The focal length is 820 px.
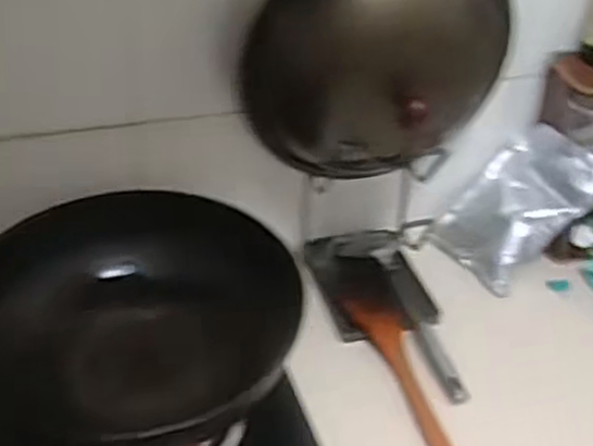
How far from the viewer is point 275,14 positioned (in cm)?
88.0

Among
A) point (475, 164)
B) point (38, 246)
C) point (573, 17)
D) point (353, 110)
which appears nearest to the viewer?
point (38, 246)

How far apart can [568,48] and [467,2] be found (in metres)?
0.303

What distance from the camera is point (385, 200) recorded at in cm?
113.4

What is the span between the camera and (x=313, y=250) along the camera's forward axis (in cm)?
111.0

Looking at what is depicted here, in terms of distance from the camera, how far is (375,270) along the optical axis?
3.529 feet

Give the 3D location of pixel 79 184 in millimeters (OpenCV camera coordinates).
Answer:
(-258, -47, 1005)

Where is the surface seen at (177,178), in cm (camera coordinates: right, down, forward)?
(-14.9, -5.6, 104.5)

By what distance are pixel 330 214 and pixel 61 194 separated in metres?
0.356

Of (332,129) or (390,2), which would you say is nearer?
(390,2)

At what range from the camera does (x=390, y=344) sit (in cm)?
99.9

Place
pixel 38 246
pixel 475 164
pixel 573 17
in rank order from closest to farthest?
pixel 38 246 < pixel 573 17 < pixel 475 164

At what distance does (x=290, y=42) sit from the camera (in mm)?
894

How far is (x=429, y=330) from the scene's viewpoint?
1004mm

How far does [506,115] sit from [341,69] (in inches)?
14.54

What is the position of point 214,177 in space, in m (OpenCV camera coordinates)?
(-0.103, -0.057, 1.046)

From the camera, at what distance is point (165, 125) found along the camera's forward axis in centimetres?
101.0

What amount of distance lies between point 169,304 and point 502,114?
1.885 ft

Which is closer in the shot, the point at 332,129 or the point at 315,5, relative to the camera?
the point at 315,5

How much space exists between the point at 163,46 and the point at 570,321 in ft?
2.024

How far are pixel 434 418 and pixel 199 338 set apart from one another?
271 millimetres

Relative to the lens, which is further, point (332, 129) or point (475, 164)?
point (475, 164)

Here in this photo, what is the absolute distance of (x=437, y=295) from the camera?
3.590 feet
